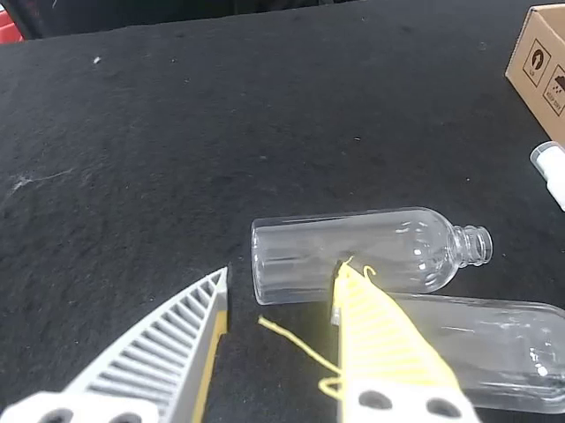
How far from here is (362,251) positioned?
21.1cm

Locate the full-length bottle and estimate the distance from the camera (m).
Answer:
(380, 251), 0.211 m

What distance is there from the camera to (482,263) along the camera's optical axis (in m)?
0.213

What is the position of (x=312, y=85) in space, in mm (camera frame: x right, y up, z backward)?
(33, 99, -323)

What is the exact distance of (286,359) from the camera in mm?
192

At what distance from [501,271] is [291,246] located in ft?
0.363

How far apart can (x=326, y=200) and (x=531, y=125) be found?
0.509 ft

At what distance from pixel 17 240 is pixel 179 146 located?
4.70 inches

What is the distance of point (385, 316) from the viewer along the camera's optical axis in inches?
4.10

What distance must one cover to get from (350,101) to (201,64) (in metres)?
0.138

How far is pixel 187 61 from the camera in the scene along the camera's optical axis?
0.359m

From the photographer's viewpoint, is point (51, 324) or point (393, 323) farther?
point (51, 324)

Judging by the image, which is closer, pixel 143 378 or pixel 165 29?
pixel 143 378

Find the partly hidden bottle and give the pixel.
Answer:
[503,348]

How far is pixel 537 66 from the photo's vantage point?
278 mm

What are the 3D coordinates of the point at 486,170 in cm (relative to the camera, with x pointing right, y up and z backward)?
(13.6, 2.3, -25.4)

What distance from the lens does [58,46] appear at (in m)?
0.397

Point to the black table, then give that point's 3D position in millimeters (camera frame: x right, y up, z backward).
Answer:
[177, 132], at (-70, 56, -300)

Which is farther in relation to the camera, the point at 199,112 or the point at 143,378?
the point at 199,112

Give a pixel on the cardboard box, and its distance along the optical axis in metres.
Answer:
(538,57), 0.275 metres

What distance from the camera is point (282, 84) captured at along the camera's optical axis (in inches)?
12.87
